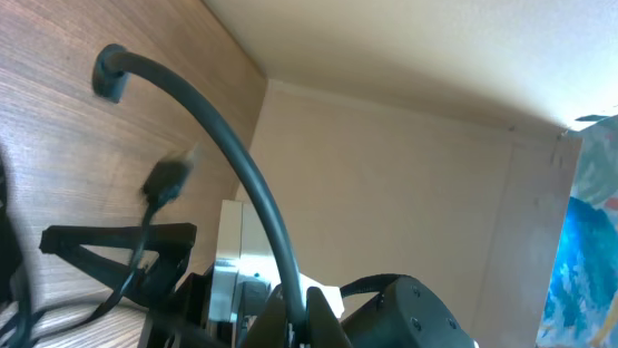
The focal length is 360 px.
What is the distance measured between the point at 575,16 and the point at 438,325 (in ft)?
1.441

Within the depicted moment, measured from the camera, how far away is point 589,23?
0.441 m

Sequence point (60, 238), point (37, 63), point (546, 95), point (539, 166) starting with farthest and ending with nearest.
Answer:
point (539, 166) → point (546, 95) → point (37, 63) → point (60, 238)

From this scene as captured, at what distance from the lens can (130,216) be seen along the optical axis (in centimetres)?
58.7

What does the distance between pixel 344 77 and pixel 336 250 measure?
1.406 feet

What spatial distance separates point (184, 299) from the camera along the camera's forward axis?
22.1 centimetres

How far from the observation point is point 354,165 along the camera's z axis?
0.941 metres

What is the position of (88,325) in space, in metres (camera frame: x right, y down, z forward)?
(-0.347, 0.237, 0.555)

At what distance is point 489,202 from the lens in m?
0.875

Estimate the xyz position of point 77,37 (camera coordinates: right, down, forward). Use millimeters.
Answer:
(-270, -159, 411)

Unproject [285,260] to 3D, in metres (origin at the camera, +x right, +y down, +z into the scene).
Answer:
(-0.006, 0.022, 0.091)

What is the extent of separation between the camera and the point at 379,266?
35.75 inches

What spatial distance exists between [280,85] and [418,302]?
0.872 m

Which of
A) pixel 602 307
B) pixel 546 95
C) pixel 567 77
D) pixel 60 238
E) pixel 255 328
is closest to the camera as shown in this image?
pixel 255 328

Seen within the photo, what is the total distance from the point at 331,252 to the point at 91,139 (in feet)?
2.058

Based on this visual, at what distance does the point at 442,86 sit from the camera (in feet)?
2.453

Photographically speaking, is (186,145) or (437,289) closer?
(186,145)

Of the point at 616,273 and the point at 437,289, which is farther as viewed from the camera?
the point at 616,273

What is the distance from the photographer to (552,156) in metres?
0.852

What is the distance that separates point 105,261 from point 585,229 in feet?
8.698

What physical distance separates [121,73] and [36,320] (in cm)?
52.2

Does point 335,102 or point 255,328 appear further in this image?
point 335,102

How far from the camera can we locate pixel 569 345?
2.084 m
